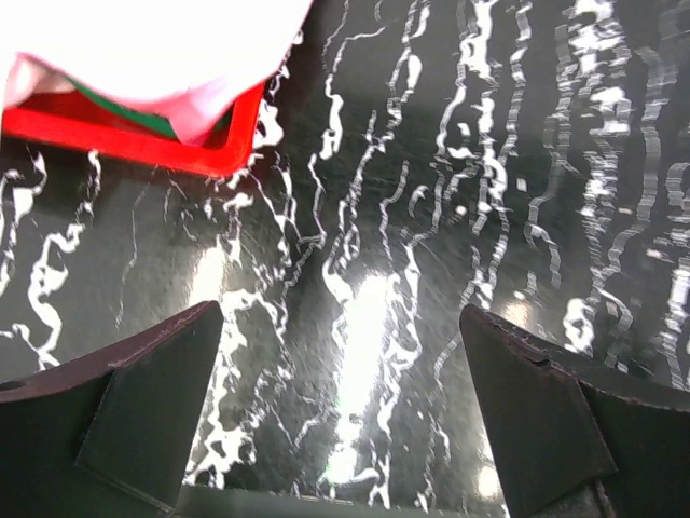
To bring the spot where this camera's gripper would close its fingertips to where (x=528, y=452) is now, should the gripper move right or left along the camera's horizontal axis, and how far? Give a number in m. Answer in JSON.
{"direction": "right", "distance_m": 0.045}

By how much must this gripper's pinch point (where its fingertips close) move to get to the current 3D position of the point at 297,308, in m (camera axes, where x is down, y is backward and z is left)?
(0.017, -0.188, 0.038)

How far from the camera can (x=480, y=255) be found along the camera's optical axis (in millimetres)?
357

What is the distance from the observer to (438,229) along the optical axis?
352 mm

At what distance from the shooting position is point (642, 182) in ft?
1.234

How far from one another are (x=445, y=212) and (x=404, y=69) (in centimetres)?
12.2

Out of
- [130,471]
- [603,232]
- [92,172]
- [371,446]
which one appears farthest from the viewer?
[603,232]

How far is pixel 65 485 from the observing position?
0.070m

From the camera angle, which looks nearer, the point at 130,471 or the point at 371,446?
the point at 130,471

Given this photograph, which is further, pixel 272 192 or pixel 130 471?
pixel 272 192

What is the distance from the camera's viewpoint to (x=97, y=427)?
7.8cm

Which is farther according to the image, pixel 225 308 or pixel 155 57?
pixel 225 308

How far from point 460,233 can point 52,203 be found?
0.320m

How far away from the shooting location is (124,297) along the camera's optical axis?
320mm

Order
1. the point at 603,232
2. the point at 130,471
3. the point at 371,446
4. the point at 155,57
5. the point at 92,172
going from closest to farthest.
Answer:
1. the point at 130,471
2. the point at 155,57
3. the point at 92,172
4. the point at 371,446
5. the point at 603,232

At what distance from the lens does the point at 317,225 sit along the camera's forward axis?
0.338m

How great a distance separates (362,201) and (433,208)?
2.38 inches

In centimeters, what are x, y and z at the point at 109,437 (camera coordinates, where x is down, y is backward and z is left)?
(3.4, -8.2, 4.7)

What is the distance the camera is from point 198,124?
0.283 m

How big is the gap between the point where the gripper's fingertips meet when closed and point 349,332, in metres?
0.198

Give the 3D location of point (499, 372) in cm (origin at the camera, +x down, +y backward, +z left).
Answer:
(3.1, -11.7, -4.3)

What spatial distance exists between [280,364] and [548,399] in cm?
27.1

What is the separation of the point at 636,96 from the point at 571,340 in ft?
0.744

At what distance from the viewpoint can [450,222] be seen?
1.158 ft

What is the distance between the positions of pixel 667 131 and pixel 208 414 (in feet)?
1.543

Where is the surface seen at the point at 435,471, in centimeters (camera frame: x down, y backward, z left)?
(17.7, -35.6, -7.5)

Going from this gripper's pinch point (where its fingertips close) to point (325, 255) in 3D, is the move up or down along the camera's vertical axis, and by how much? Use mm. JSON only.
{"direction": "up", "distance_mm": 26}
